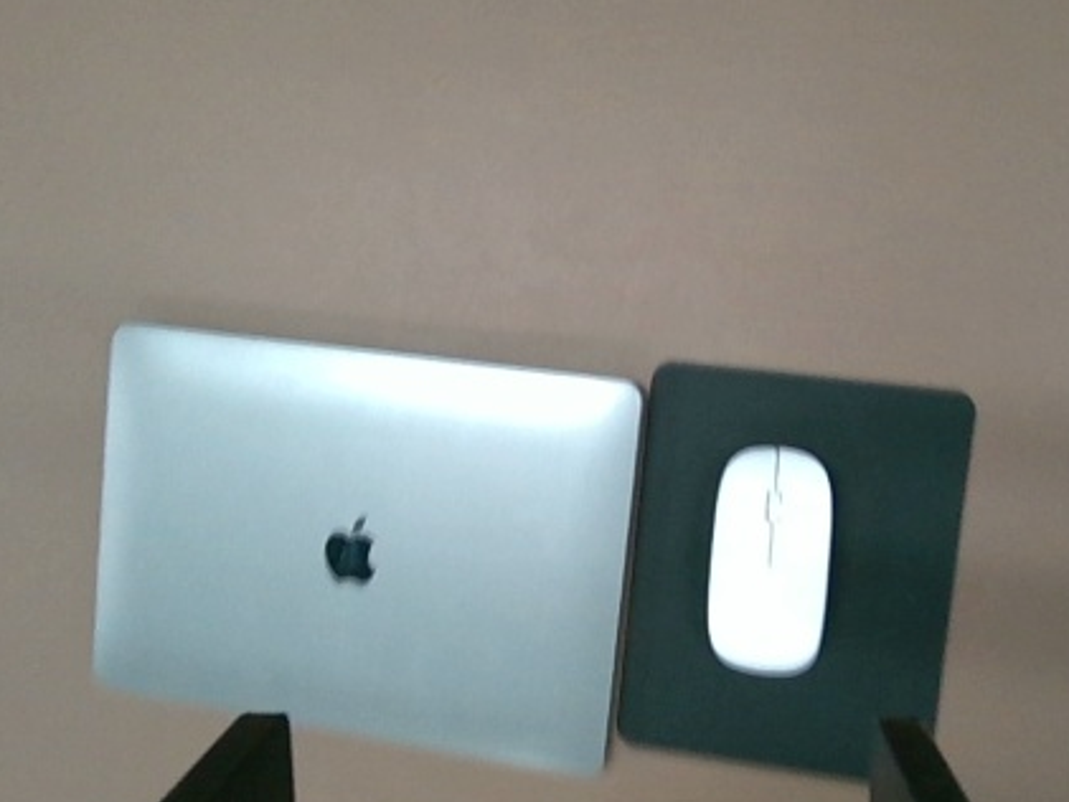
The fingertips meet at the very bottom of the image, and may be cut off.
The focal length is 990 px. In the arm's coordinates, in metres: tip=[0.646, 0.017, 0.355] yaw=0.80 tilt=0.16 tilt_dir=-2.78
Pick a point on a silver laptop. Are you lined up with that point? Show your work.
Silver laptop: pixel (371, 544)
Going straight down, the gripper lands at: (722, 504)
Gap right in the image ≈ -0.190 m
Gap up in the image ≈ -0.021 m
Image right, in the arm's axes = (cos(yaw), sin(yaw)) = (cos(0.80), sin(0.80)) = (0.697, 0.717)
Image up, in the arm's axes = (-sin(yaw), cos(yaw)) = (-0.717, 0.697)
Move = gap right × image right + gap up × image up = -0.190 × (0.697, 0.717) + (-0.021) × (-0.717, 0.697) = (-0.117, -0.151) m
Target = tip + move = (0.646, 0.017) + (-0.117, -0.151) = (0.529, -0.134) m
Length of the move = √((-0.117)² + (-0.151)²) = 0.191 m
Lined up (within 0.02 m)? 0.191 ≥ 0.02, so no
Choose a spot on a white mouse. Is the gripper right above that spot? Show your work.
White mouse: pixel (773, 513)
Going straight down, the gripper lands at: (722, 504)
Gap right in the image ≈ 0.025 m
Gap up in the image ≈ -0.005 m
Image right, in the arm's axes = (cos(yaw), sin(yaw)) = (cos(0.80), sin(0.80)) = (0.697, 0.717)
Image up, in the arm's axes = (-sin(yaw), cos(yaw)) = (-0.717, 0.697)
Move = gap right × image right + gap up × image up = 0.025 × (0.697, 0.717) + (-0.005) × (-0.717, 0.697) = (0.021, 0.014) m
Target = tip + move = (0.646, 0.017) + (0.021, 0.014) = (0.667, 0.031) m
Length of the move = √(0.021² + 0.014²) = 0.025 m
Lined up (within 0.02 m)? 0.025 ≥ 0.02, so no
